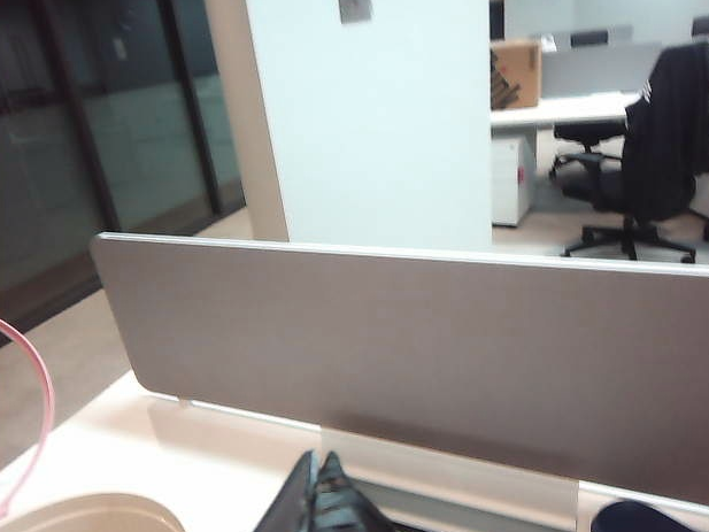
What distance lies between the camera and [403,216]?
2.29 metres

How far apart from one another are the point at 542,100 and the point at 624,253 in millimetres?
1405

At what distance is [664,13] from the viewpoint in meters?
4.30

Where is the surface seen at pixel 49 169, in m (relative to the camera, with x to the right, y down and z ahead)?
(-1.794, -0.569, 3.129)

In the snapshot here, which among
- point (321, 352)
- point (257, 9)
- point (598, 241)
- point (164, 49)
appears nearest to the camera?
point (321, 352)

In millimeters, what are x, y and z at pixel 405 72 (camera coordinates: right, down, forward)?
(200, -763, 2059)

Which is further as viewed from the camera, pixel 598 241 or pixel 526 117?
pixel 526 117

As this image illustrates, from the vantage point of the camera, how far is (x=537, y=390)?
2.149 ft

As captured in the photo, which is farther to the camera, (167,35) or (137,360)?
(167,35)

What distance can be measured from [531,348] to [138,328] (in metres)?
0.66

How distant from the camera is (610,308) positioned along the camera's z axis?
1.862 feet

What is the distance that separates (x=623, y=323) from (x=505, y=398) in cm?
18.4

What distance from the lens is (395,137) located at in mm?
2143

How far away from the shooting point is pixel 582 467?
0.68 m

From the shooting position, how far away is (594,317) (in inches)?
22.83

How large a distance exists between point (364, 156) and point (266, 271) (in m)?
1.47

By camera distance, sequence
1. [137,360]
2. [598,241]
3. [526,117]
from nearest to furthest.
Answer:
1. [137,360]
2. [598,241]
3. [526,117]

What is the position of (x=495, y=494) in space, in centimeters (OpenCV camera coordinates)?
(19.2, 31.1, 71.3)

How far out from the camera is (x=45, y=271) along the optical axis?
3.15 meters

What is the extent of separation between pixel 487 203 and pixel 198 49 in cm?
283.0

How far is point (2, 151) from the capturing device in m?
2.88

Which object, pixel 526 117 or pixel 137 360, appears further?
pixel 526 117

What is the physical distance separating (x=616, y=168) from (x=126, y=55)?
123.72 inches
